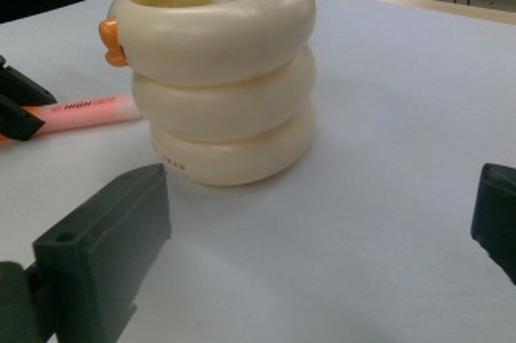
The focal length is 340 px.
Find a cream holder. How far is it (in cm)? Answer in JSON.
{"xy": [220, 60], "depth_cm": 14.0}
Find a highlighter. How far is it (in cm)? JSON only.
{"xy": [104, 110], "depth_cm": 24.2}
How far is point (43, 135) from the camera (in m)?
0.246
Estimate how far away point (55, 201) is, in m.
0.194
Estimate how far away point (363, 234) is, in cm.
16.7
